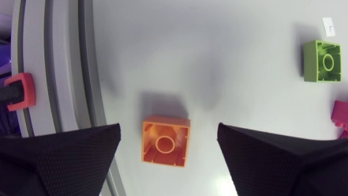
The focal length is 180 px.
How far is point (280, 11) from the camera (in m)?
0.122
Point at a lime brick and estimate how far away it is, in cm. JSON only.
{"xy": [320, 61], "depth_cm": 10.2}
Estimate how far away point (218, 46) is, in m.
0.131
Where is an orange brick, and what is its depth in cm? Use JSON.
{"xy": [165, 142], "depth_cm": 12.2}
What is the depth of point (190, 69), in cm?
13.4
